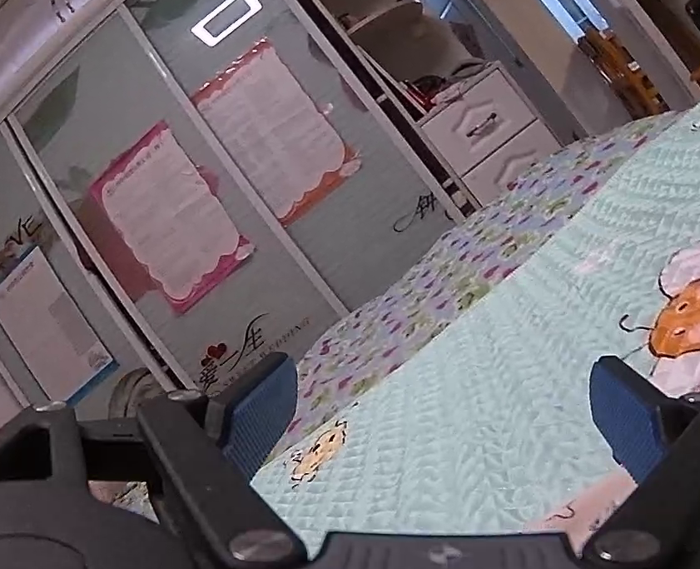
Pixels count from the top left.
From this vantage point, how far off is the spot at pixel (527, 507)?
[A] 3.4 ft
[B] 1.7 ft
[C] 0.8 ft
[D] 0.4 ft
[C] 0.8 ft
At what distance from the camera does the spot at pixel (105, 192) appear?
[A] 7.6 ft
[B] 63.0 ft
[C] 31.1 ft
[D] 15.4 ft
[A] 7.6 ft
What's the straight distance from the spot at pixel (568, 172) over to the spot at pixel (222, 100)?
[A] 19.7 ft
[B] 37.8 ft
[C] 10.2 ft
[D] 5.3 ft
[D] 5.3 ft
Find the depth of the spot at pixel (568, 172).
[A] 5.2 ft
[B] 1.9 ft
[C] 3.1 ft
[C] 3.1 ft
